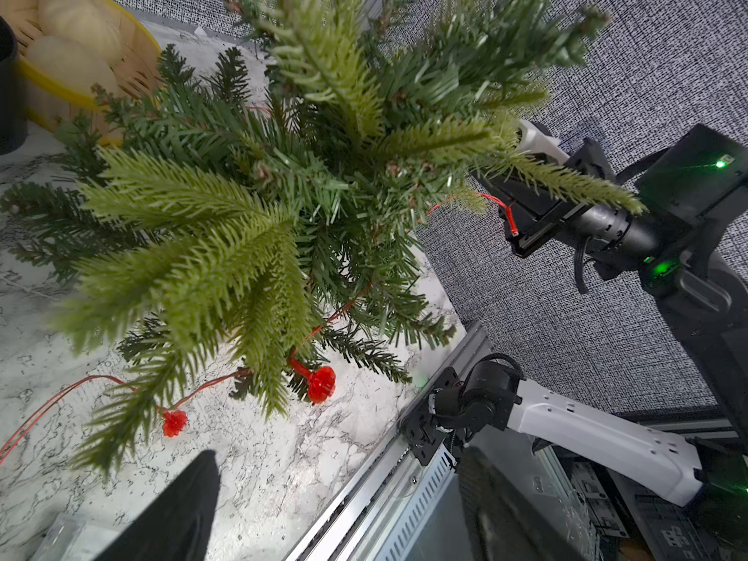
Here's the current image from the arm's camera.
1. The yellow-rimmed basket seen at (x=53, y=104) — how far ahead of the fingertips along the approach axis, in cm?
29.7 cm
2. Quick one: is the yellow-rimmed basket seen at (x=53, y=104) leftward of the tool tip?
yep
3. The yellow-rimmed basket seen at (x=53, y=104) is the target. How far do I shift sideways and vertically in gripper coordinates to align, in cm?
28.1 cm left; 9.9 cm up
